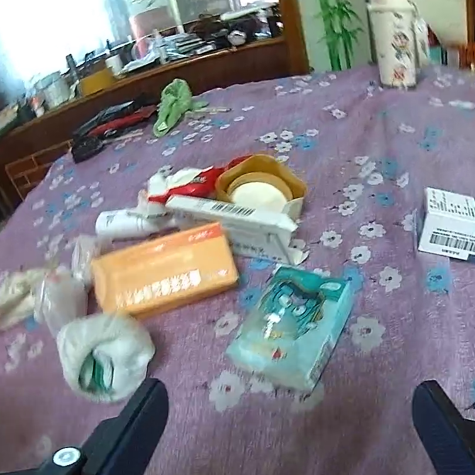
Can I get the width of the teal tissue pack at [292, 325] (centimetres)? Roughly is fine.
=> Roughly 5 centimetres.
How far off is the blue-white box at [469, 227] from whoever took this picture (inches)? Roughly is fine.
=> Roughly 9 inches.
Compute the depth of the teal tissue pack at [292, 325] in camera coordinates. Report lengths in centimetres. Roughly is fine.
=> Roughly 21 centimetres.
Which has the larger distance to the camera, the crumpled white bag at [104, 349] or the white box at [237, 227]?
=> The white box.
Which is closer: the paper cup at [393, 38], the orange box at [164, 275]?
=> The orange box.
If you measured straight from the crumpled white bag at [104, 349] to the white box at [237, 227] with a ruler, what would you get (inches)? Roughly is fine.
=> Roughly 5 inches.
